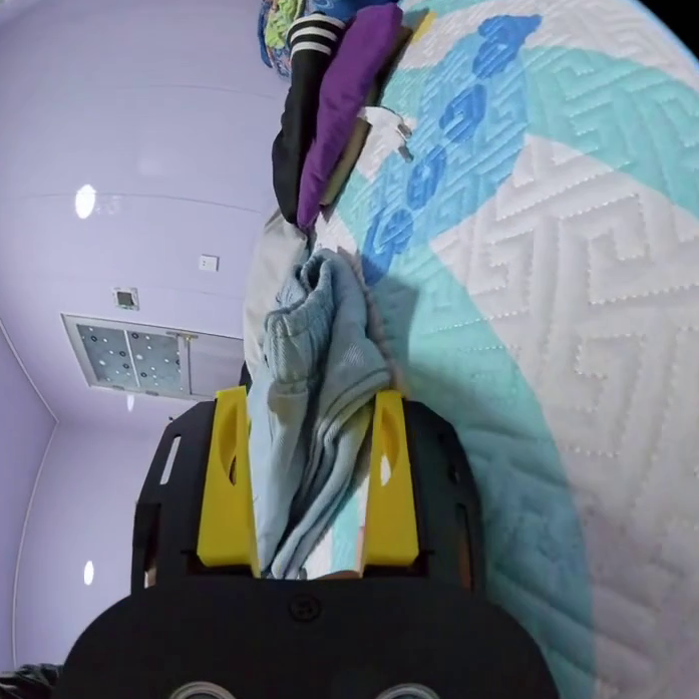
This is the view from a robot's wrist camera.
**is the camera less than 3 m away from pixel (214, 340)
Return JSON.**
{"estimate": true}

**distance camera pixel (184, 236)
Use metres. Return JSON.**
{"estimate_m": 1.21}

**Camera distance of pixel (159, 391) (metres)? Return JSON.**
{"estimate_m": 2.00}

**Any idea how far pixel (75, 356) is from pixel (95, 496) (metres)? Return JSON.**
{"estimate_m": 1.43}

